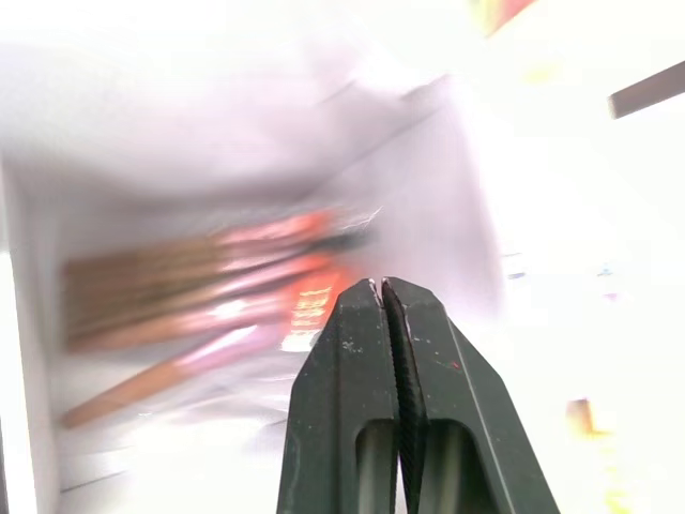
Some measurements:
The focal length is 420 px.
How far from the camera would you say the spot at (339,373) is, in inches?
About 2.5 in.

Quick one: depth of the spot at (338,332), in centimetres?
About 7.2 cm.

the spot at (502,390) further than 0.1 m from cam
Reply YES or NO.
NO.

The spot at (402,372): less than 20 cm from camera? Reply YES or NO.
YES.

